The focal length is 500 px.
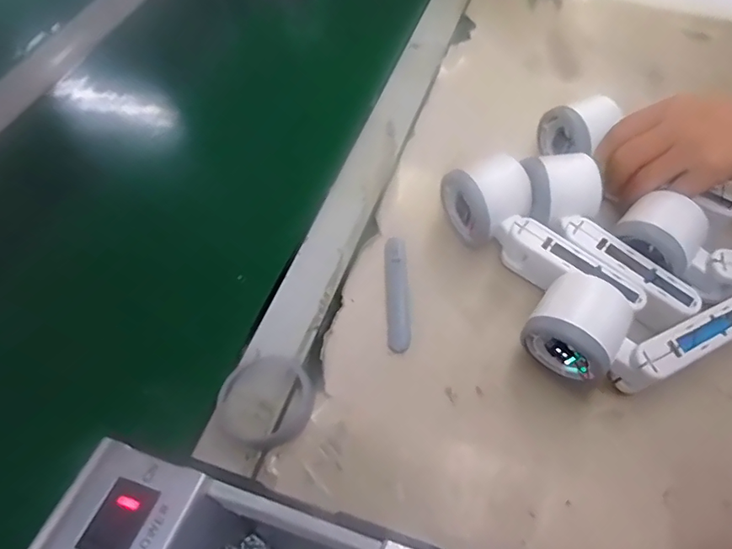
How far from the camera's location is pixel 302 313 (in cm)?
36.2

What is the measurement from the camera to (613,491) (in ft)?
0.936

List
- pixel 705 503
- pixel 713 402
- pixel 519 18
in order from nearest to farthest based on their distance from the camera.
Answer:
1. pixel 705 503
2. pixel 713 402
3. pixel 519 18

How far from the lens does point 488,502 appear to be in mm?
290

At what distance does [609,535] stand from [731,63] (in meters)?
0.493

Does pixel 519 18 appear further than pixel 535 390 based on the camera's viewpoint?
Yes

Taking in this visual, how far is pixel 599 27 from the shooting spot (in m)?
0.529

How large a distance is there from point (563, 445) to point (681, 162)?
21.2cm

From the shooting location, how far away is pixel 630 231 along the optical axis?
33.1 centimetres

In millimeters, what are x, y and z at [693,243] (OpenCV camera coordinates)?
(234, -22, 331)

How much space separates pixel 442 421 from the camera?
0.317m

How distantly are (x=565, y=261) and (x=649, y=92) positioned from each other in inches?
10.69

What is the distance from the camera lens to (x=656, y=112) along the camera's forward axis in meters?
0.332

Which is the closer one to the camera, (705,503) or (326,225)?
(705,503)

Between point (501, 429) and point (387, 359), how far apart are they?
8.8cm

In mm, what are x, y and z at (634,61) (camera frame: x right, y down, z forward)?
(285, -227, 502)

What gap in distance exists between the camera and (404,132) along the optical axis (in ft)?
1.495

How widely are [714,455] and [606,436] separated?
0.217 ft

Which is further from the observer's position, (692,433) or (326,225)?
(326,225)

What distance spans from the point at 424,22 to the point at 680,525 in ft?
1.695

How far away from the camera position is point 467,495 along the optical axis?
29.3 centimetres

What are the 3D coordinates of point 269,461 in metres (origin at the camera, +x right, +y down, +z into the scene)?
(-0.056, 0.112, 0.307)

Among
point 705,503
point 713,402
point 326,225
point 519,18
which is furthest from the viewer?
point 519,18
